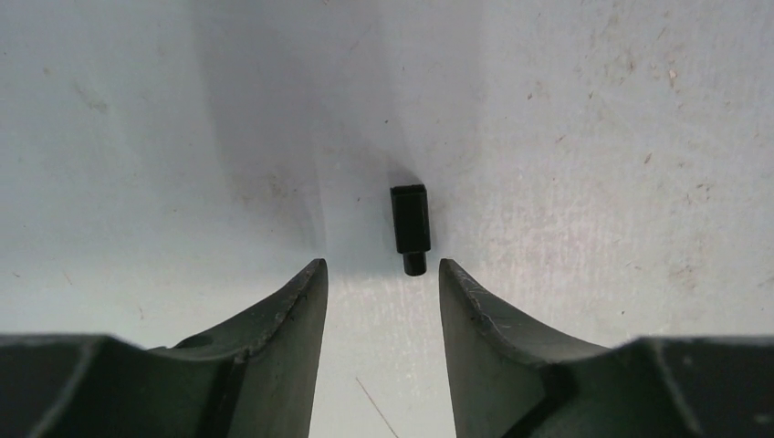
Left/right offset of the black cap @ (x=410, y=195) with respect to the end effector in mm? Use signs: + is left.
-10
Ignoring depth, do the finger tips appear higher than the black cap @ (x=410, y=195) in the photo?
no
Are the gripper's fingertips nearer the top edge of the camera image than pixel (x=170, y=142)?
no
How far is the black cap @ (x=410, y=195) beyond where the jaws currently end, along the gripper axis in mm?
15
